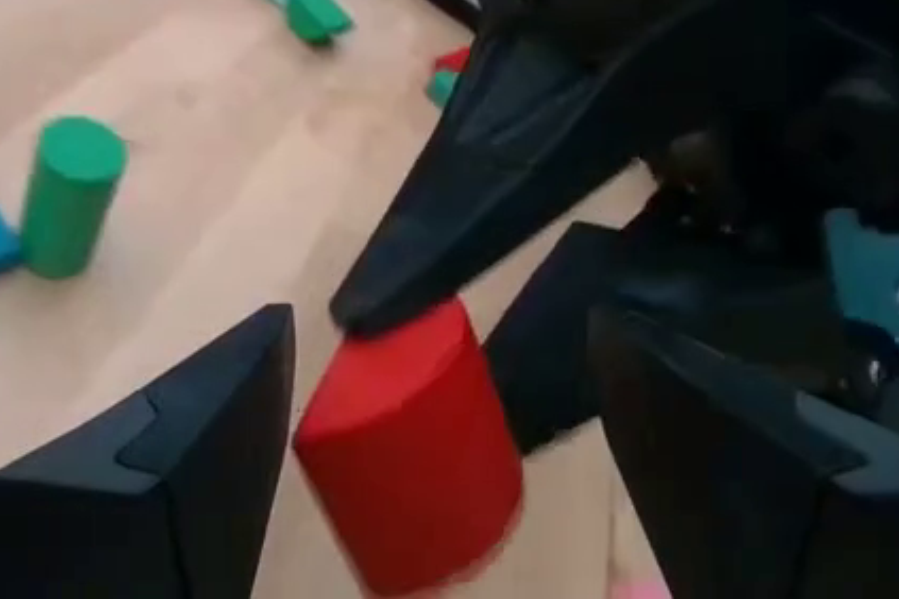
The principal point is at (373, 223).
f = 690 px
Report the vector from the camera to the green cylinder as three numbers in meters, with axes x right, y down, z forward.
Answer: (-0.101, -0.025, 0.237)
